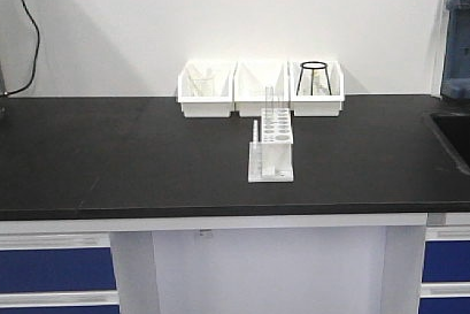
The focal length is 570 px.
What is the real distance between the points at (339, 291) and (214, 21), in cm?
89.3
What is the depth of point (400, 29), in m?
1.73
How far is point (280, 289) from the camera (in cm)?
167.6
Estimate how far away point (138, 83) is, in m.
1.78
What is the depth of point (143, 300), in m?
1.45
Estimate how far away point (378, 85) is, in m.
1.79
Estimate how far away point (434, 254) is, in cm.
122.5
